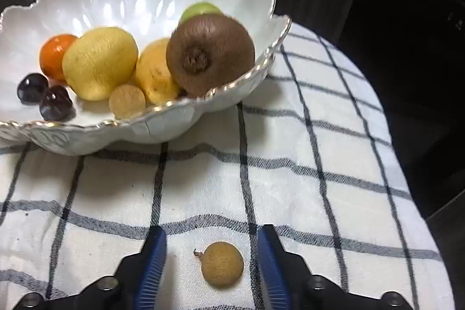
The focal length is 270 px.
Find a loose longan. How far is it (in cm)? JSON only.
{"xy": [222, 264], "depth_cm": 12.4}
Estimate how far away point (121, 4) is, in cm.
27.6
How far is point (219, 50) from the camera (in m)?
0.135
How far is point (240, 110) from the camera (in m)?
0.211
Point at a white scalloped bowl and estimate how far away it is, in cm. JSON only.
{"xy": [4, 37], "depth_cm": 18.8}
